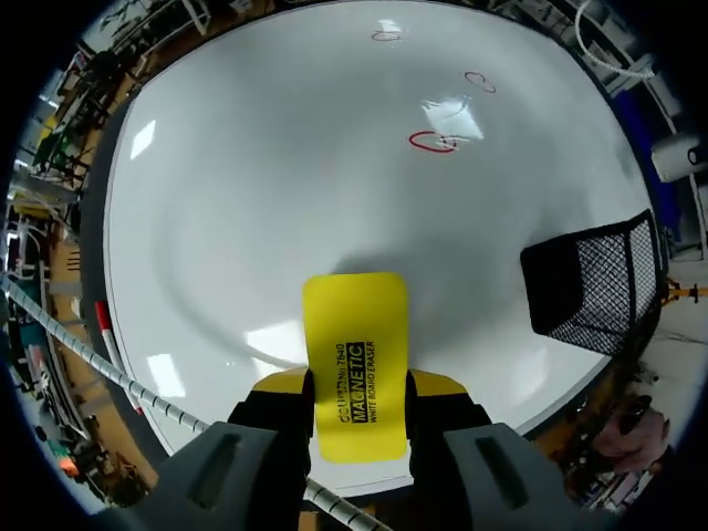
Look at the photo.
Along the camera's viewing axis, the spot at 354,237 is 15 centimetres out.
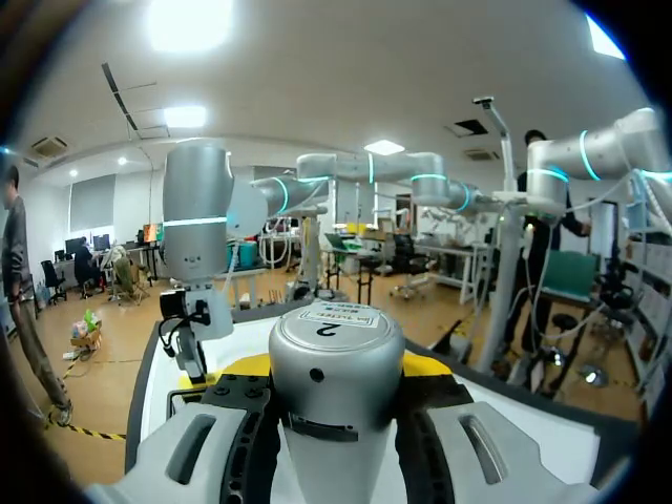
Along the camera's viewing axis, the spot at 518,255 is 79 centimetres out.
